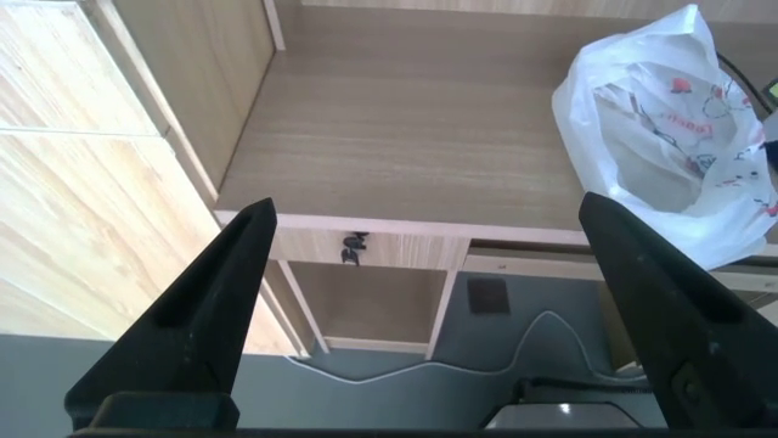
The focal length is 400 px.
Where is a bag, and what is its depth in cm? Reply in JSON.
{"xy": [663, 134], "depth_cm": 55.7}
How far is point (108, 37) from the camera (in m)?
0.318
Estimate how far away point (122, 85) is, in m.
0.347
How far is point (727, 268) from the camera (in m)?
0.560
